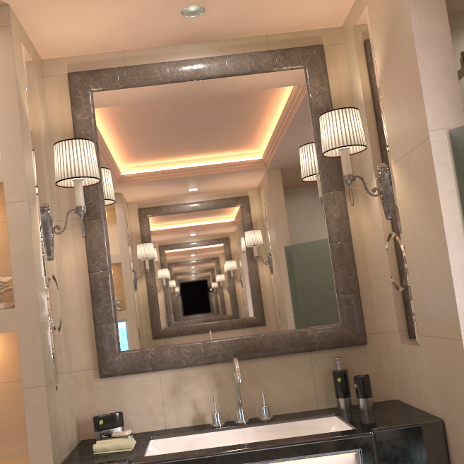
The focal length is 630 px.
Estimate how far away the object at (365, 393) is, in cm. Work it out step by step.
Edge pixels: (361, 374), (367, 411)
Physical size ≈ 14.9 cm
Size in pixels = √((367 - 361)² + (411 - 374)²) = 37 px
Depth = focal length × physical size / size in pixels = 630 × 14.9 / 37 = 253.7 cm
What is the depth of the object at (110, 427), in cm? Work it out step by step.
Edge pixels: (93, 428), (123, 423)
Physical size ≈ 12.2 cm
Size in pixels = √((123 - 93)² + (428 - 423)²) = 30 px
Depth = focal length × physical size / size in pixels = 630 × 12.2 / 30 = 256.2 cm
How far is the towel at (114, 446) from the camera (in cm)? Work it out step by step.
Edge pixels: (92, 447), (135, 443)
Physical size ≈ 16.0 cm
Size in pixels = √((135 - 92)² + (447 - 443)²) = 43 px
Depth = focal length × physical size / size in pixels = 630 × 16.0 / 43 = 234.4 cm
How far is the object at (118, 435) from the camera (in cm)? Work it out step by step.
Edge pixels: (100, 436), (132, 434)
Physical size ≈ 12.2 cm
Size in pixels = √((132 - 100)² + (436 - 434)²) = 32 px
Depth = focal length × physical size / size in pixels = 630 × 12.2 / 32 = 240.2 cm
